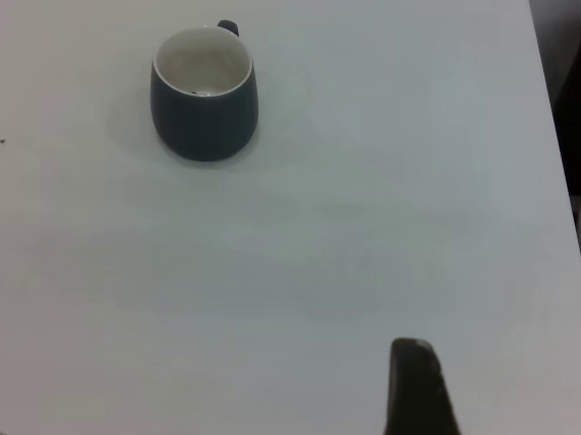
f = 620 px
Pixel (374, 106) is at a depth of 0.60 m.
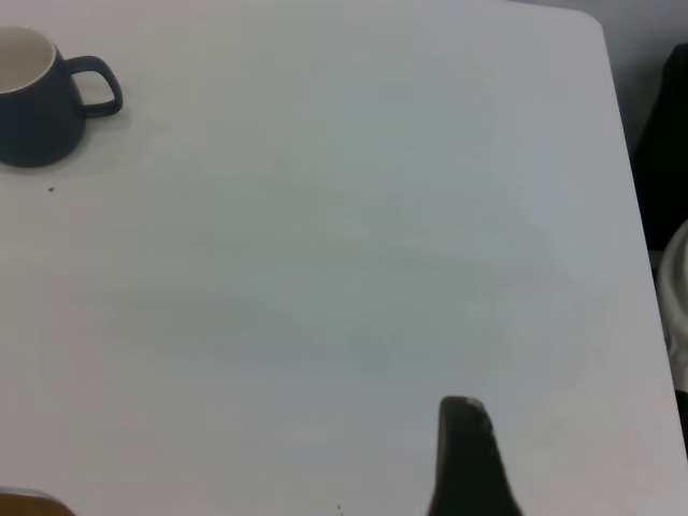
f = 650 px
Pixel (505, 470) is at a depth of 0.46 m.
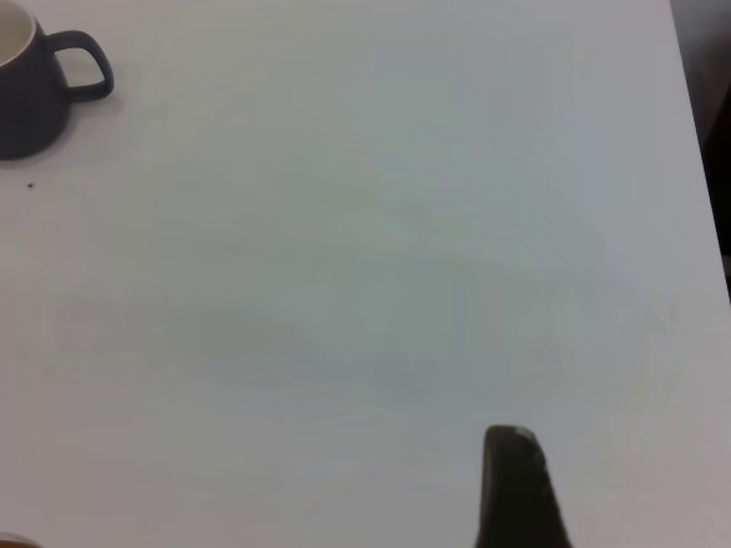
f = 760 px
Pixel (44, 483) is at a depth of 0.45 m.
